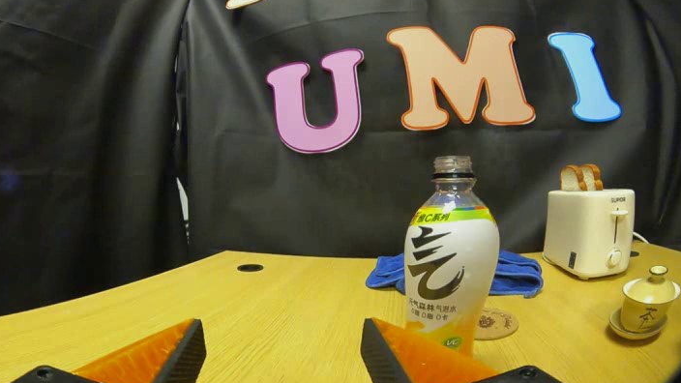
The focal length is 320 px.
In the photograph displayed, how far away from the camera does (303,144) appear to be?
0.82m

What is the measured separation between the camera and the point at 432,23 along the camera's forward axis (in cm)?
70.4

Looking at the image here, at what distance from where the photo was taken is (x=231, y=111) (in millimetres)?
836

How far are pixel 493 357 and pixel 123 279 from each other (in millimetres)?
832

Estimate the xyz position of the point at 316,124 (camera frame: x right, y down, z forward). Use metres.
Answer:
(-0.061, -0.207, 0.815)

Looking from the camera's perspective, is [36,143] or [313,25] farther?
[313,25]

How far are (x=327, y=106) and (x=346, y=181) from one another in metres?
0.24

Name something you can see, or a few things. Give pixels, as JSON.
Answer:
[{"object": "water bottle", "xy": [450, 260]}]

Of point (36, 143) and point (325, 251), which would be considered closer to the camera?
point (36, 143)

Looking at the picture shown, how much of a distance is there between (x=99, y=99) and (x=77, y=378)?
2.713 feet

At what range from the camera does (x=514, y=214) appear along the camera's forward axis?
27.03 inches

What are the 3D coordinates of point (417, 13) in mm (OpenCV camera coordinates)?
(237, -556, 711)

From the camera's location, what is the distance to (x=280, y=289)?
0.53 metres

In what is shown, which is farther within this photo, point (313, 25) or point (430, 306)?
point (313, 25)

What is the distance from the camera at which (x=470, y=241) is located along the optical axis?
195 mm

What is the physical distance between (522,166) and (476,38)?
0.40 meters

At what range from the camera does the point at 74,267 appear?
1.701 ft

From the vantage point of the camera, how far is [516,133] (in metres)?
0.68
